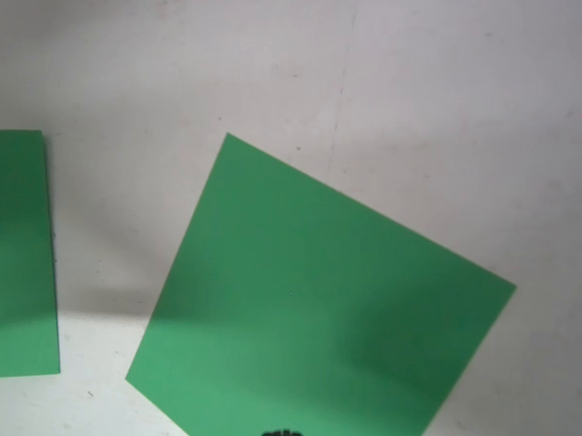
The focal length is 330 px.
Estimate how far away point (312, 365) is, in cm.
12.9
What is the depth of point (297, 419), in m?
0.13
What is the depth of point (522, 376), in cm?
10.6
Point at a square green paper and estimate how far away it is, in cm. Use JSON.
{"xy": [319, 325], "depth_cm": 12.8}
